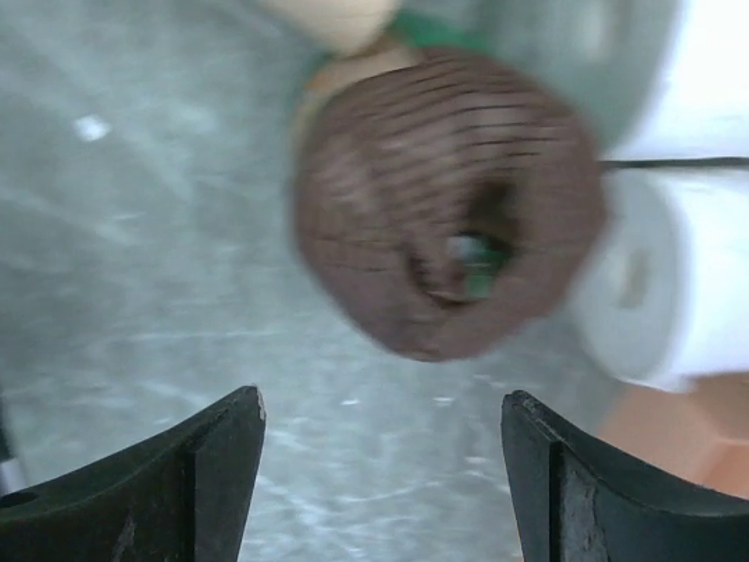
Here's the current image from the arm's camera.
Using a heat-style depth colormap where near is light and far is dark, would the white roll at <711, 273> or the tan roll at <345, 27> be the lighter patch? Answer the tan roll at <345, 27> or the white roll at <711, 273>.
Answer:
the tan roll
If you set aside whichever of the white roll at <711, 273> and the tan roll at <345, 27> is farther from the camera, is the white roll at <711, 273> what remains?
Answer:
no
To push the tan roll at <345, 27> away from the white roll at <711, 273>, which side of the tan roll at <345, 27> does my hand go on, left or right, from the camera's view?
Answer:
right
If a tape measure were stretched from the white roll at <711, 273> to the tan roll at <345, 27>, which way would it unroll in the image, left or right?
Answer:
left
